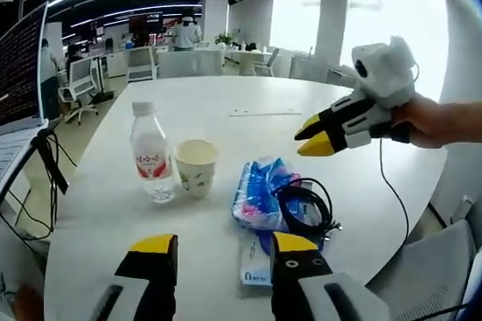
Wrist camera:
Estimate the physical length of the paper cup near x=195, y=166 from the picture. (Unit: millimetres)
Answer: ~97 millimetres
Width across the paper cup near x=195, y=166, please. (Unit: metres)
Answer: ~0.056 metres
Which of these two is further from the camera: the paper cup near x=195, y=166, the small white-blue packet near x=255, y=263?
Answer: the paper cup
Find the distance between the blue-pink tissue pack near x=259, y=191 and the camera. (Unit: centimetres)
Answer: ~29.4 centimetres
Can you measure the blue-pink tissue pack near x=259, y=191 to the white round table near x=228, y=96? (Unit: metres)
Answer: ~0.558 metres
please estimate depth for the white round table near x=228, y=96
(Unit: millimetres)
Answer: ~757 millimetres
